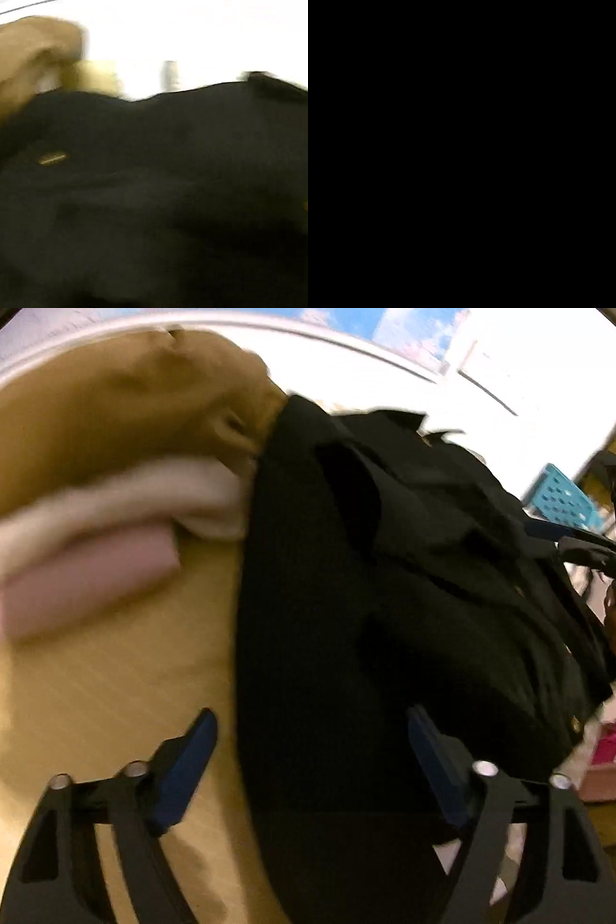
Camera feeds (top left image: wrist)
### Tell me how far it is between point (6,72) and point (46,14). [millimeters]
138mm.

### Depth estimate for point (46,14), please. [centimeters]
42.3cm.

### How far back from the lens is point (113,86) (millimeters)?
434mm.

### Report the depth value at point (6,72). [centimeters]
33.3cm.

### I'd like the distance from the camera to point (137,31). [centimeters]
38.9cm.

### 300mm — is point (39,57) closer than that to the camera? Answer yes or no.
No.

